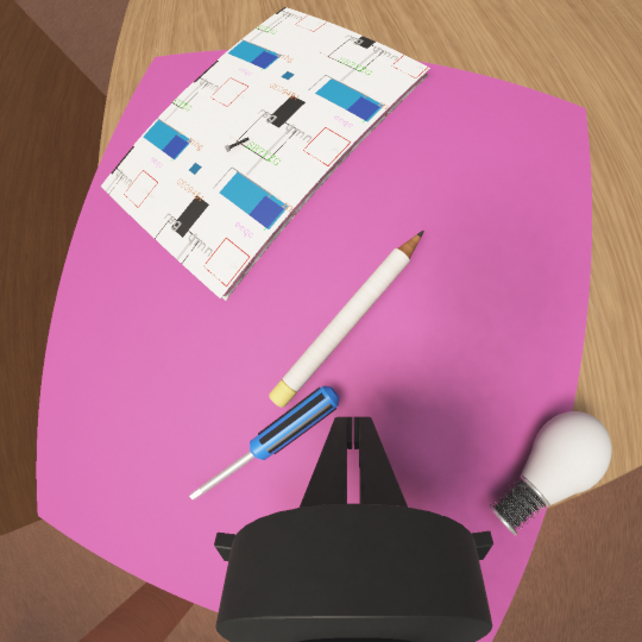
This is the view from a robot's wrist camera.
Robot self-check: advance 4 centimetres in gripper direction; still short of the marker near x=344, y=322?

yes

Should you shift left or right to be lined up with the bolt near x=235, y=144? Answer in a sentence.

To reach the bolt near x=235, y=144, the hand has to go left.

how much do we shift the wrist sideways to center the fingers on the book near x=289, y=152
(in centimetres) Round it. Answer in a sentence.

The left/right displacement of the book near x=289, y=152 relative to the tool tip is 4 centimetres left.

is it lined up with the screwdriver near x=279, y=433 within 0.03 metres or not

no

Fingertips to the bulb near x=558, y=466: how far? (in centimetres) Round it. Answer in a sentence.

Distance from the claw tips to the bulb near x=558, y=466 is estimated at 11 centimetres.

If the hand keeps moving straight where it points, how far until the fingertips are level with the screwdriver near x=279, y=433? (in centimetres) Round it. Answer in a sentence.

The forward offset of the screwdriver near x=279, y=433 from the gripper's fingertips along the tool axis is 2 centimetres.

